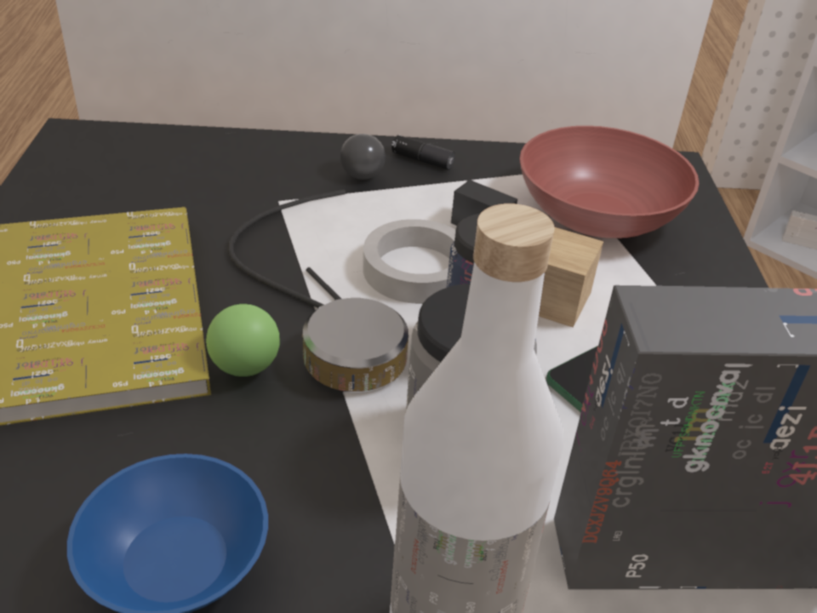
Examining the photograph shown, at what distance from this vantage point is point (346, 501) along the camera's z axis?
1.987 ft

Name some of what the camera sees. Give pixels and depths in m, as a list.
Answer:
- ball [242,340]: 0.659 m
- bowl [607,180]: 0.948 m

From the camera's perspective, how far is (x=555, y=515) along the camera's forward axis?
1.960ft

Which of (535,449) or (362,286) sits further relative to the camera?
(362,286)

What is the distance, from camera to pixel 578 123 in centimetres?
114.6

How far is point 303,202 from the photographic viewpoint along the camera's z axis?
895 mm

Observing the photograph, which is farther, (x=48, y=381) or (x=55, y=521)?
(x=48, y=381)

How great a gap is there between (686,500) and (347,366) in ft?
0.889

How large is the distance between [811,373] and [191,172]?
682 mm

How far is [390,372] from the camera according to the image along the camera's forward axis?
684mm

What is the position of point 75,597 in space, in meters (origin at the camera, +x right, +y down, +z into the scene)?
(-0.206, 0.179, 0.537)

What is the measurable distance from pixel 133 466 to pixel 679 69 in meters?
0.844

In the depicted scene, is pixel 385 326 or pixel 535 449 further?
pixel 385 326

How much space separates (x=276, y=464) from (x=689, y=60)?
2.526ft

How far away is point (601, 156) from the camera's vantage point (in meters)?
0.952

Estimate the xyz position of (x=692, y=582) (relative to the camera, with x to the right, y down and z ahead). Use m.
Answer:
(0.183, 0.178, 0.560)

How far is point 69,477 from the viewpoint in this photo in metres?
0.608

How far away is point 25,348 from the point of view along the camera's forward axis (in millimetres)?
681
